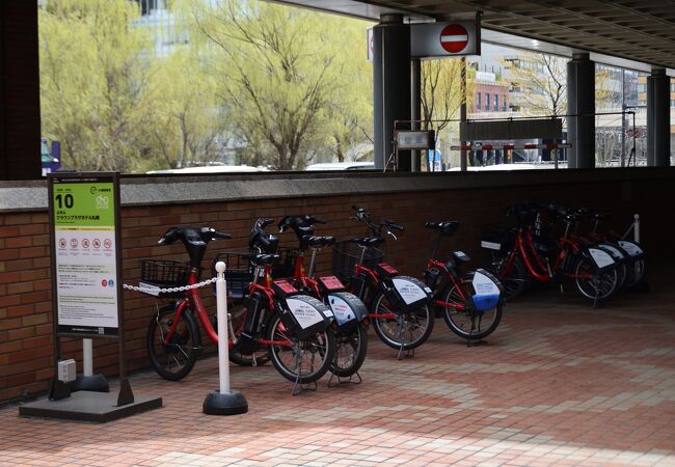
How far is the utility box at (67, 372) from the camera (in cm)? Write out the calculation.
Endpoints: (67, 359), (67, 383)
True span ≈ 17.3 cm
Span in pixels = 383 - 359 = 24 px
Focal length ≈ 1130 px
Distance from the camera = focal length × true span / span in pixels = 1130 × 17.3 / 24 = 814.5 cm
